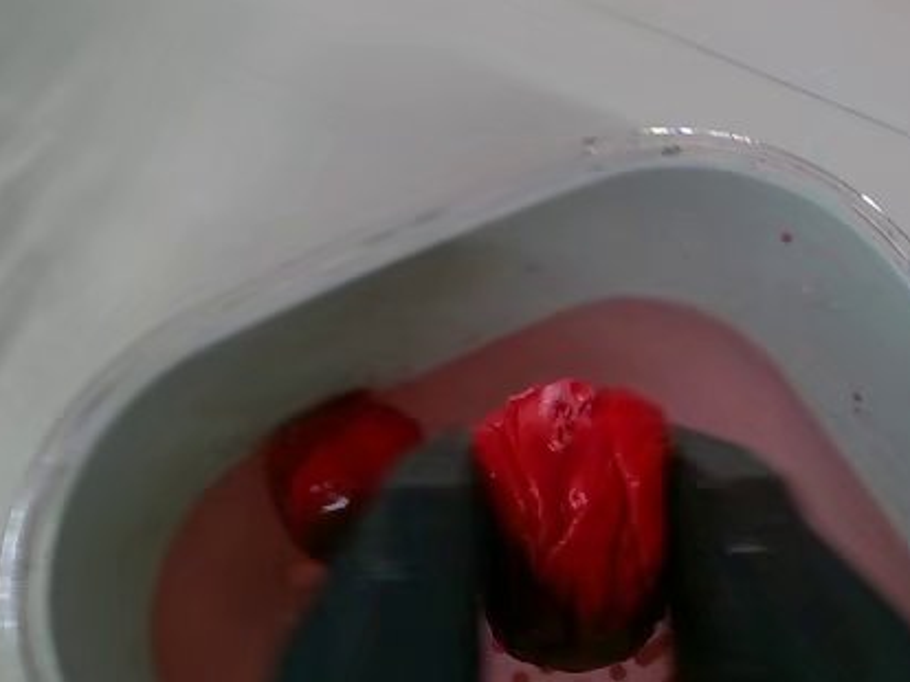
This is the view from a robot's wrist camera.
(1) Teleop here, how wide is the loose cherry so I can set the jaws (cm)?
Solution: 1.6 cm
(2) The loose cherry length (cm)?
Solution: 2.9 cm
